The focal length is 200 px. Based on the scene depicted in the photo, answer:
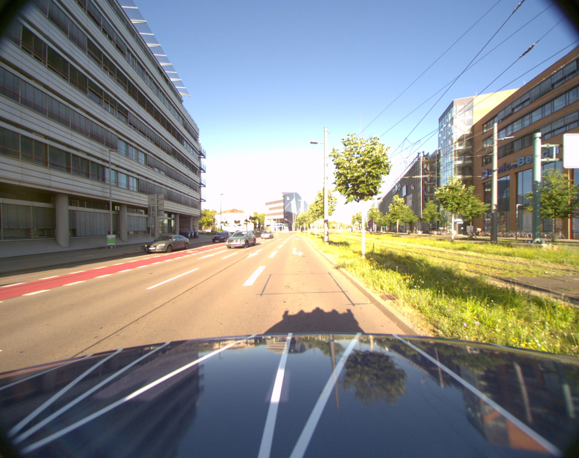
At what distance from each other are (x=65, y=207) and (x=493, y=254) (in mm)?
29066

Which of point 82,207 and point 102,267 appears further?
point 82,207

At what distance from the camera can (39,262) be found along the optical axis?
38.3 ft

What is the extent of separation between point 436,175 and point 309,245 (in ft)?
184

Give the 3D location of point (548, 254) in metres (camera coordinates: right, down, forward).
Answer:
(14.23, 1.29, 11.24)

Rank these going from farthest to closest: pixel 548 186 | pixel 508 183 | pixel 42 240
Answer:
1. pixel 508 183
2. pixel 548 186
3. pixel 42 240

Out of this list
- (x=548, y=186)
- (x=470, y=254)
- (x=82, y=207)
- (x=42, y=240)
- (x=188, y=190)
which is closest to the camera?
(x=470, y=254)

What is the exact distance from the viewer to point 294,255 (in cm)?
1268

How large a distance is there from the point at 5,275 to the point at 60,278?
3185 mm

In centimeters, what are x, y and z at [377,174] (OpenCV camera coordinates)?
(332, -214, 777)

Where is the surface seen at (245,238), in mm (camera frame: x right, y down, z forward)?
(-3939, 620, 17910)

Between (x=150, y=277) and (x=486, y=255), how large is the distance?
59.8 feet

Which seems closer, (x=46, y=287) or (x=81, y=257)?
(x=46, y=287)

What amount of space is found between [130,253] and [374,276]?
18299 mm

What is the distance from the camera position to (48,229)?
46.7 feet

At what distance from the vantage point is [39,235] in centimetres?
1402

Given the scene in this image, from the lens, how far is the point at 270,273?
25.4 feet

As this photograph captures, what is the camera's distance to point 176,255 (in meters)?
15.0

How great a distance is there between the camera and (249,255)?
1387cm

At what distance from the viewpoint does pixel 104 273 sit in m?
8.96

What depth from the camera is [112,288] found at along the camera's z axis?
639cm

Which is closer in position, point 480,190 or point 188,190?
point 188,190

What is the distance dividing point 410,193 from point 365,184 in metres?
73.9
